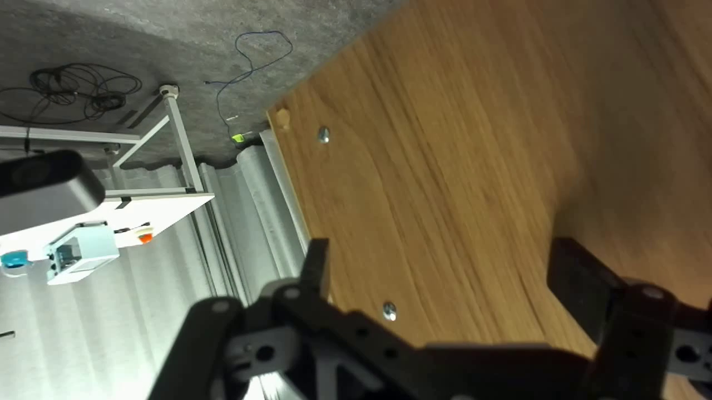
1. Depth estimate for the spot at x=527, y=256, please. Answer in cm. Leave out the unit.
17.2
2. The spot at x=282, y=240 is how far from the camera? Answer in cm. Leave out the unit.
329.4
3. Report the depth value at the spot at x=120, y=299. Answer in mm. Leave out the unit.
2611
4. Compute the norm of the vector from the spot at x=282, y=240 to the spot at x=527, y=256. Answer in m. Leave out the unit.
3.209
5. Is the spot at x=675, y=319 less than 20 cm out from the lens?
yep
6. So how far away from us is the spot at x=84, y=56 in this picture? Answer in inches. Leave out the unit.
76.1
